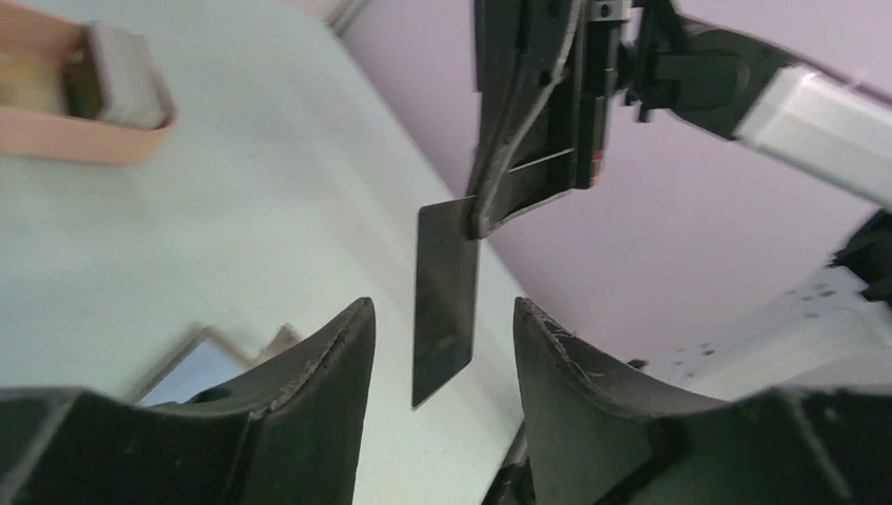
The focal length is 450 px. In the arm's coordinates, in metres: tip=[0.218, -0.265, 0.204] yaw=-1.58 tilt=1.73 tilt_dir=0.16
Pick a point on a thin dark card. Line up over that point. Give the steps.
Thin dark card: pixel (447, 260)
Going straight down, the gripper lands at: (185, 503)
Gap right in the picture ~ 0.011 m
Gap up in the picture ~ 0.044 m
Picture right, in the arm's axes = (cos(yaw), sin(yaw)) = (cos(-1.58), sin(-1.58)) = (-0.009, -1.000)
Picture up, in the arm's axes = (-sin(yaw), cos(yaw)) = (1.000, -0.009)
Move = gap right * picture right + gap up * picture up = 0.011 * (-0.009, -1.000) + 0.044 * (1.000, -0.009) = (0.044, -0.011) m
Goal = tip + move = (0.218, -0.265) + (0.044, -0.011) = (0.262, -0.276) m
Distance to move = sqrt(0.044**2 + (-0.011)**2) = 0.045 m
Already lined up (within 0.02 m)? 0.045 >= 0.02, so no
